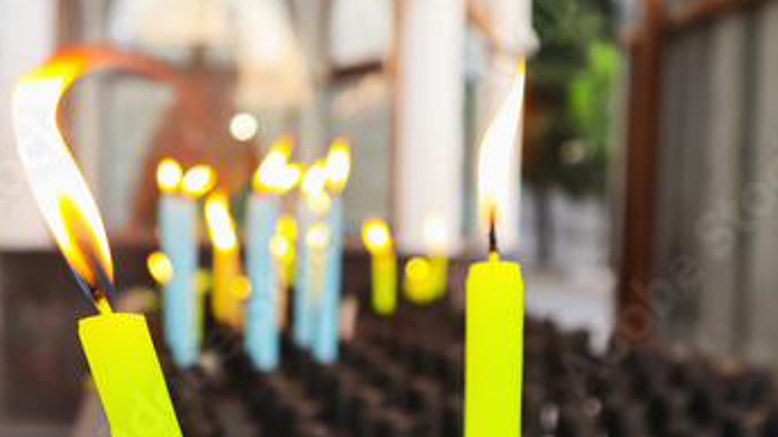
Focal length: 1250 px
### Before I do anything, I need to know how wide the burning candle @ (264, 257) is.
0.8 inches

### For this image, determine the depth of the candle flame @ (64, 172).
15.6 inches

